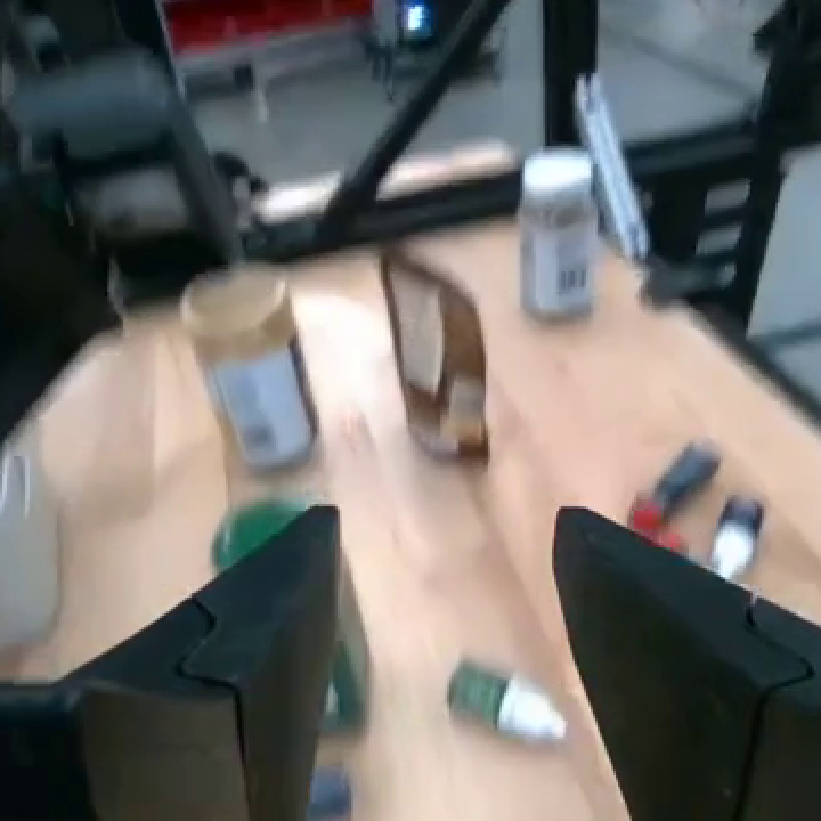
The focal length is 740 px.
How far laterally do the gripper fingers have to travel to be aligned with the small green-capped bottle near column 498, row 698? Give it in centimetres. 3.6 cm to the right
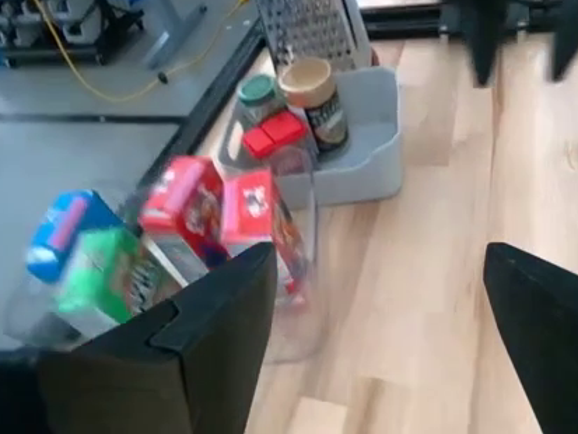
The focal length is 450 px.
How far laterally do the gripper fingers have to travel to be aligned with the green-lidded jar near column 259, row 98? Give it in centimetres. 10.1 cm to the left
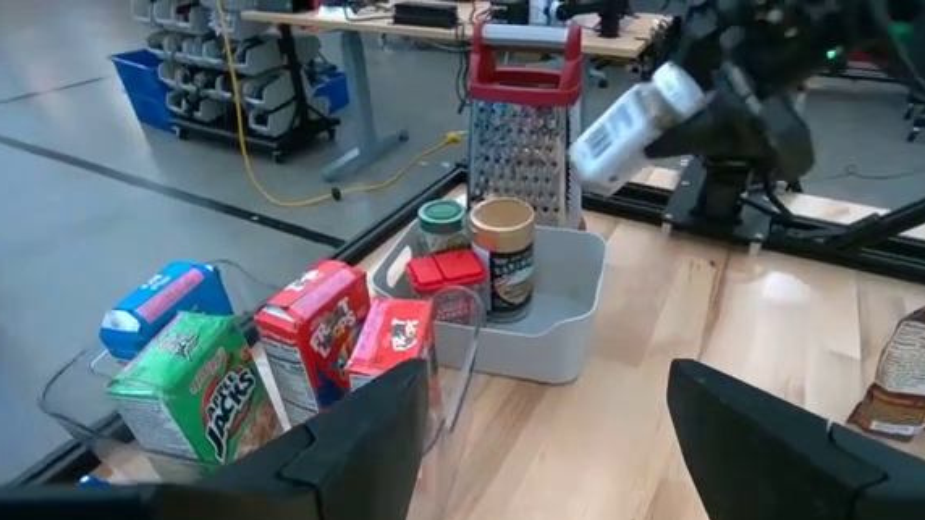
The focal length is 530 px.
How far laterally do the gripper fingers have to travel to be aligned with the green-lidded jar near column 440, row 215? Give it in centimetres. 7.0 cm to the left
